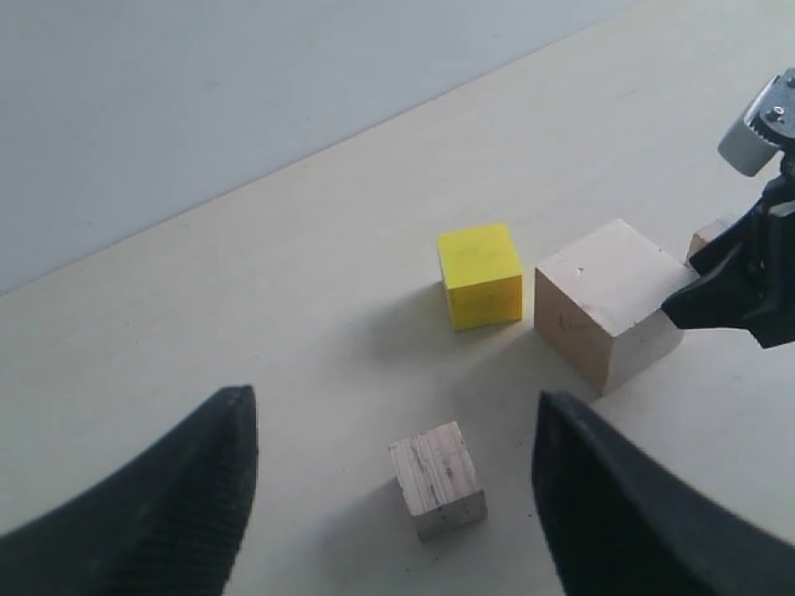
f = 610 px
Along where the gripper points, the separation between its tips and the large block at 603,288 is 294 millimetres.
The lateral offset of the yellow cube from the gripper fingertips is 67 millimetres to the right.
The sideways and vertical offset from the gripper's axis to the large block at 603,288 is 143 millimetres to the right and 90 millimetres down.
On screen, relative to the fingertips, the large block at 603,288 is higher.
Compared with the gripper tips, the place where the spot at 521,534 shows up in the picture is lower.
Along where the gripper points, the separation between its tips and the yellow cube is 351 millimetres.
